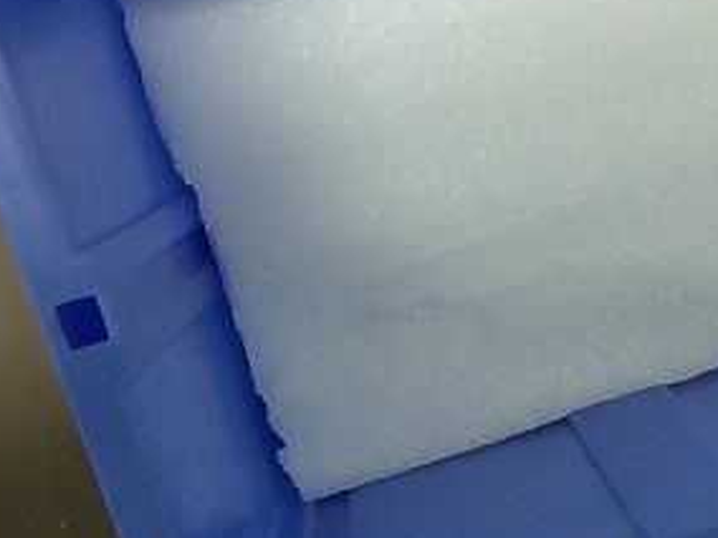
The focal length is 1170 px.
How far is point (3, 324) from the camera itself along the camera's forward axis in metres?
0.40

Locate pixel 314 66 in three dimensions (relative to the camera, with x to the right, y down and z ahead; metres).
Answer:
(-0.013, -0.060, 0.352)

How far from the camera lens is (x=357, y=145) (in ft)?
1.17

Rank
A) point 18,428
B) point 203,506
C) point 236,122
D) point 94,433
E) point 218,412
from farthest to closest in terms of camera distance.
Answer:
point 18,428 > point 236,122 > point 218,412 > point 203,506 > point 94,433

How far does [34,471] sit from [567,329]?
18.1 cm

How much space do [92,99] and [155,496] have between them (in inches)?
4.09

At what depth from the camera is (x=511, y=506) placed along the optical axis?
0.32m

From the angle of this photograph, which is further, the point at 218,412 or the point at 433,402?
the point at 433,402

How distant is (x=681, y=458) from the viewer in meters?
0.30

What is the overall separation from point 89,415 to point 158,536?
0.098 ft

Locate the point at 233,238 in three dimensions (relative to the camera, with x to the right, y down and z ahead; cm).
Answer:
(-3.7, -0.9, 36.0)

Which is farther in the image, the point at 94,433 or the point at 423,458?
the point at 423,458

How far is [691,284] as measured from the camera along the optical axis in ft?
1.18

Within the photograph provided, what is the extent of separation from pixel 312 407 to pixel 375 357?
2.5 cm

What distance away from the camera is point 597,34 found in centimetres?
34.9

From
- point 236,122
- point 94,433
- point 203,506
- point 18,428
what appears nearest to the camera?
point 94,433

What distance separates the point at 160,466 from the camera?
26.7cm

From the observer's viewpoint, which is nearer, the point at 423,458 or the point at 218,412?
the point at 218,412

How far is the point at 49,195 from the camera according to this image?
251mm

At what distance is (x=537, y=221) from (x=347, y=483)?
10.1 cm

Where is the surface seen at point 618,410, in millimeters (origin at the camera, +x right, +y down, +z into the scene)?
(79, 44, 354)

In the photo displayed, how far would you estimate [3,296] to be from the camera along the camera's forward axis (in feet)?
1.30

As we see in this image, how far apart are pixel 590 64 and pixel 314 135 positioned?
86 millimetres
